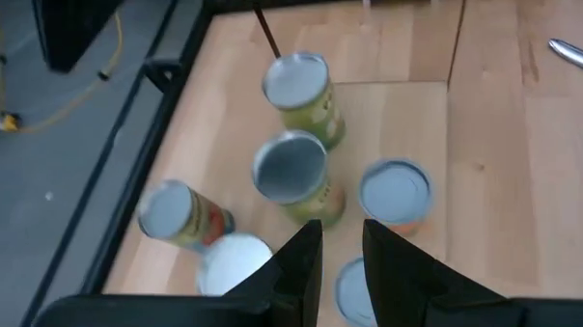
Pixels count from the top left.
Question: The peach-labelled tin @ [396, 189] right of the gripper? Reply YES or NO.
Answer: YES

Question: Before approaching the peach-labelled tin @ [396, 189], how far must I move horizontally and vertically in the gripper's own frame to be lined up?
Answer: Move 6.5 centimeters right and 5.2 centimeters down.

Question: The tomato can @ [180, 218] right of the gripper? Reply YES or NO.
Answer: NO

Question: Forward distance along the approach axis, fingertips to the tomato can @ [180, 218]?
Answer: The tomato can @ [180, 218]: 16.8 centimeters.

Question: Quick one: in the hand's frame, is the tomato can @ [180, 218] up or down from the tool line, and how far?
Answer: Move the gripper 8.3 centimeters down.

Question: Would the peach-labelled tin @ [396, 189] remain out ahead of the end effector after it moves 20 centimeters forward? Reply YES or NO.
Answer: NO

